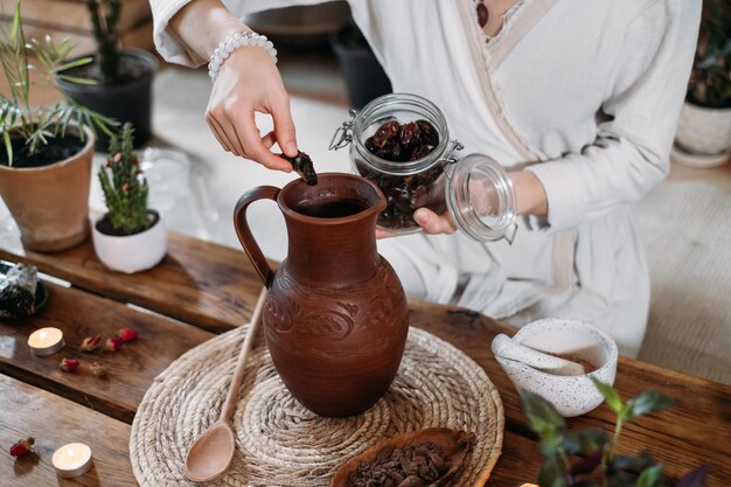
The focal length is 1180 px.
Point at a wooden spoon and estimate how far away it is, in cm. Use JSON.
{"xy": [221, 432], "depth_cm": 114.5}
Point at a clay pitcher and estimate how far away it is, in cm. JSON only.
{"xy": [329, 294], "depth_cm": 108.4}
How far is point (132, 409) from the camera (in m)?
1.19
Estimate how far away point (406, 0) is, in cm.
136.5
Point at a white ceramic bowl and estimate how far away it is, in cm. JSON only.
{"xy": [565, 345], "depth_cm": 119.1}
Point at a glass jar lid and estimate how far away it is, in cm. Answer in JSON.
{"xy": [481, 199], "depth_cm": 124.0}
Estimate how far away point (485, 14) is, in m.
1.37
